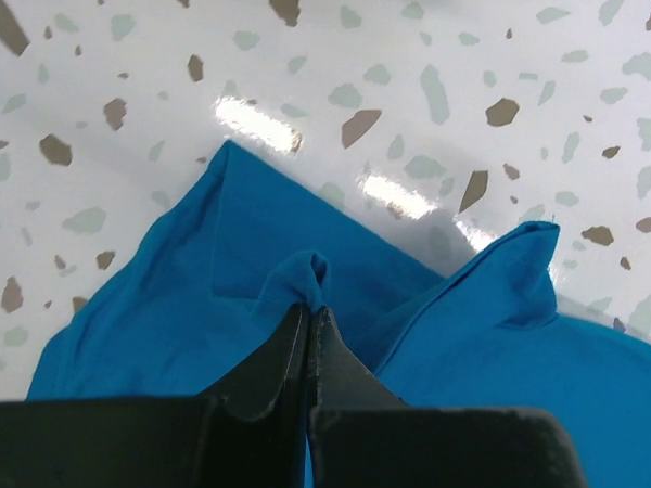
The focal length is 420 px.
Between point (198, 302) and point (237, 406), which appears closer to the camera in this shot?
point (237, 406)

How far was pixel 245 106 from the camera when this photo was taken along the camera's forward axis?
9.12 inches

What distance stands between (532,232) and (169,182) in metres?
0.19

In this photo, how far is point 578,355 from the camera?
0.789 ft

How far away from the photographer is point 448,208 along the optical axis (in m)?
0.24

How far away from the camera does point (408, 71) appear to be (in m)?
0.23

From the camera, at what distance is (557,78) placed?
0.23 meters

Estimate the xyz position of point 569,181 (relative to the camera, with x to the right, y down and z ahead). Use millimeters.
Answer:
(138, -35, 236)

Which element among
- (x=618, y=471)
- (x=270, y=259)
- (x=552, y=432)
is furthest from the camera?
(x=618, y=471)

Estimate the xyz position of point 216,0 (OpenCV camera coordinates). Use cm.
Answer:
(-5.8, -13.0, 22.6)

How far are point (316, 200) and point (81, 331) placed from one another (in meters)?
0.15

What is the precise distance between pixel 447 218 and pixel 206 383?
0.16 m

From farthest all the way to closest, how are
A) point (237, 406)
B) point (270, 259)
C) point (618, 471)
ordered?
point (618, 471), point (270, 259), point (237, 406)

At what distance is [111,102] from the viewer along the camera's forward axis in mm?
232

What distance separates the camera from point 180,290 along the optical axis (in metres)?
0.23

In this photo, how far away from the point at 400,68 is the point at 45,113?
0.643ft

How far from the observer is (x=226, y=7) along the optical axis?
0.23 metres

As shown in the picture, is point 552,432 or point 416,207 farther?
point 416,207

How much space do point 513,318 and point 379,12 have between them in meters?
0.18

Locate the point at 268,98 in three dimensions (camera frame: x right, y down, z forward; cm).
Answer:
(-3.1, -8.0, 23.1)

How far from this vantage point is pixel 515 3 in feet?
0.74

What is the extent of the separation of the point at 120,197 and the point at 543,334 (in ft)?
0.83
